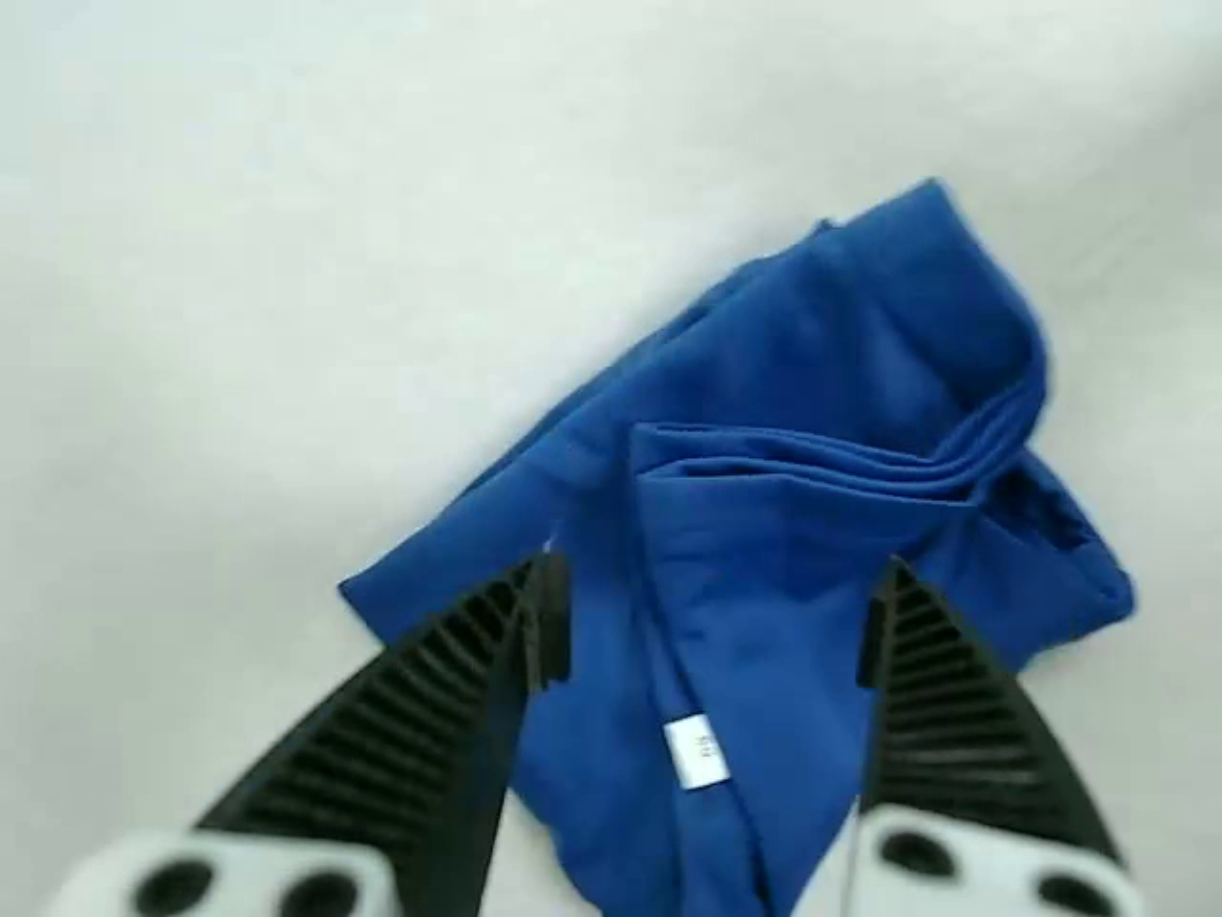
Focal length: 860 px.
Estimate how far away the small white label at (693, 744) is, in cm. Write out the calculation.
Real size ≈ 1.8 cm
Edge pixels: (685, 719), (707, 786)
Size in pixels = √((707 - 685)² + (786 - 719)²) = 71 px
Depth = focal length × real size / size in pixels = 860 × 1.8 / 71 = 21.8 cm
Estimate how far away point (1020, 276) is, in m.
0.215
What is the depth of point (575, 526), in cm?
22.7
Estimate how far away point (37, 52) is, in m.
0.242
